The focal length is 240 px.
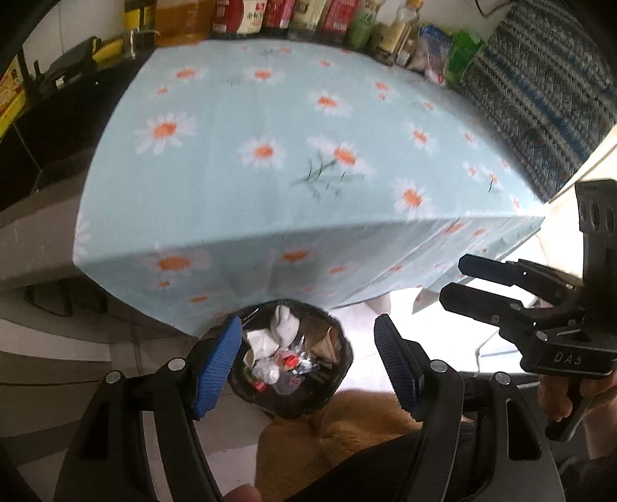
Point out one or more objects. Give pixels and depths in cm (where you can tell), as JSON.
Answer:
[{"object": "patterned fabric", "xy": [540, 96]}, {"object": "black-lined trash bin", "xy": [339, 340], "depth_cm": 47.8}, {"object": "light blue daisy cloth", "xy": [269, 154], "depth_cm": 18.4}]

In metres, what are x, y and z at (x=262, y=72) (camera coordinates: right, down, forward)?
(-0.063, -0.248, 0.242)

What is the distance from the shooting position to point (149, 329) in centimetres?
79.4

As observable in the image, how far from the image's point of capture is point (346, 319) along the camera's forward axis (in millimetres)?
1065

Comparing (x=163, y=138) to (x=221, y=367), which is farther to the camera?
(x=163, y=138)

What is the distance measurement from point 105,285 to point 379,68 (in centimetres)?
55.9

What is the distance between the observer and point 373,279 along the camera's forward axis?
40.9cm

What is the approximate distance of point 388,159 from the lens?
224 millimetres

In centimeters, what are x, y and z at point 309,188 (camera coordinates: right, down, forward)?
(0.0, -5.4, 18.1)

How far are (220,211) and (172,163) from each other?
66 millimetres

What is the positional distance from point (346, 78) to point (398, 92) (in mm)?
101

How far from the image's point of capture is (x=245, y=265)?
20.5cm

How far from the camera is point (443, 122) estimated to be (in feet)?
1.061

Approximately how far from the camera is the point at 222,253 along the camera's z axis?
0.549 feet

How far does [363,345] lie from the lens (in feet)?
3.399

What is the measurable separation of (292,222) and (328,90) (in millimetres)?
217

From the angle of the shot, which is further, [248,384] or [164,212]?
[248,384]

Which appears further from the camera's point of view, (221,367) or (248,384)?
(248,384)
